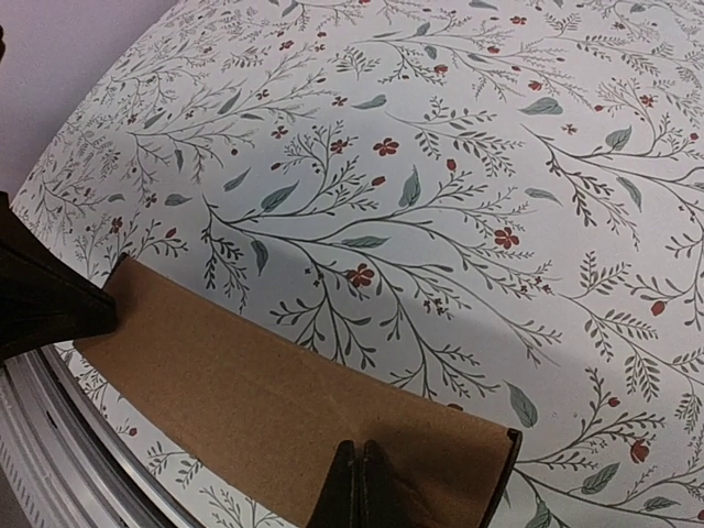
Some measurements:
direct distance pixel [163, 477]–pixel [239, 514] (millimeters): 62
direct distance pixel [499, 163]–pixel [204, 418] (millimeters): 218
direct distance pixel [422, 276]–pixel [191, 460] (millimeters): 183
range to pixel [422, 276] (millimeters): 210
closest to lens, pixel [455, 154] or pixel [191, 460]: pixel [191, 460]
